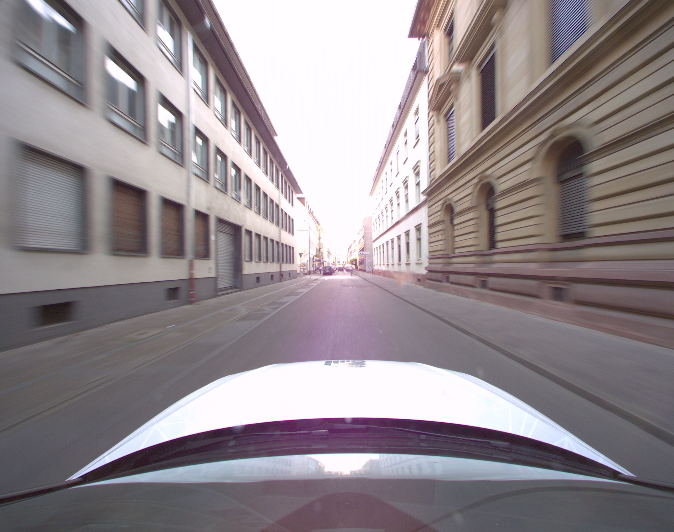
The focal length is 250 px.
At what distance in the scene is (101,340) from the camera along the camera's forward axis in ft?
17.6

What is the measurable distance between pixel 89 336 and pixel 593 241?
36.5 ft

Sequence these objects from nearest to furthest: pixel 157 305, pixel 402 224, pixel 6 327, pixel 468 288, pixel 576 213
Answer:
pixel 6 327
pixel 576 213
pixel 157 305
pixel 468 288
pixel 402 224

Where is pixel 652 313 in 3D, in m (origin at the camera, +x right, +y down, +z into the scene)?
(5.30, 0.82, 4.31)

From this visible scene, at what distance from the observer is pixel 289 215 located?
95.3 ft

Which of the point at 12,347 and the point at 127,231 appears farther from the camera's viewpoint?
the point at 127,231

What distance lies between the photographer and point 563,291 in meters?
6.13

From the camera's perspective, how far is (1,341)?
4454mm

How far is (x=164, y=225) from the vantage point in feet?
29.0

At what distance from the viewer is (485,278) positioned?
9424 mm

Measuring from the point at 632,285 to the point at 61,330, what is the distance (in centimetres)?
1142

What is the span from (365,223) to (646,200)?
58500 millimetres

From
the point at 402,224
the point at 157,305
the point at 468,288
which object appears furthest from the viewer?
the point at 402,224

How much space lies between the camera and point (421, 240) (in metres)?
17.4

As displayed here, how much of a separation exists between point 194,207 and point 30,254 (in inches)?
233

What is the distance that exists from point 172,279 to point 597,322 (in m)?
11.8

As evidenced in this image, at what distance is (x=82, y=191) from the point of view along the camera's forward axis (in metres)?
6.02

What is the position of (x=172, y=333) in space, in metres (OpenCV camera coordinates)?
(-4.14, 1.66, 6.16)

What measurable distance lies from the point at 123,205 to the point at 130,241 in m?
1.03

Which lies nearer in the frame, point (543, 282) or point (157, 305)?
point (543, 282)

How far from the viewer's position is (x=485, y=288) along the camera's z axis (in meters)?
9.44

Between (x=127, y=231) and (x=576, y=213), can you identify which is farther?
(x=127, y=231)

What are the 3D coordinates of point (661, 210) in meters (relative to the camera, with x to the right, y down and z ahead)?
(5.37, -0.89, 4.23)
